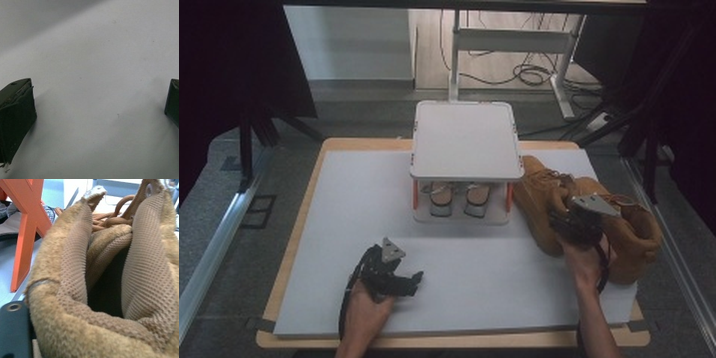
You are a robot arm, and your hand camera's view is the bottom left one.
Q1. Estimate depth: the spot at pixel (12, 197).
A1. Around 15.1 centimetres.

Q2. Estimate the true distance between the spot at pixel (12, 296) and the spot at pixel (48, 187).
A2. About 162.8 centimetres.

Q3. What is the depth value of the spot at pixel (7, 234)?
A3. Roughly 22.2 centimetres.

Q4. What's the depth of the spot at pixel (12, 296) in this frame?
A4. 18.8 centimetres, roughly.

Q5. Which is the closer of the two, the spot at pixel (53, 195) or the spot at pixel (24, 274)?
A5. The spot at pixel (24, 274) is closer to the camera.

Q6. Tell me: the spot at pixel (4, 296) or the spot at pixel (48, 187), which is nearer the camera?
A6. Should be the spot at pixel (4, 296).

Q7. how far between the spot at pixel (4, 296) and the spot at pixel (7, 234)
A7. My estimate is 9.0 centimetres.

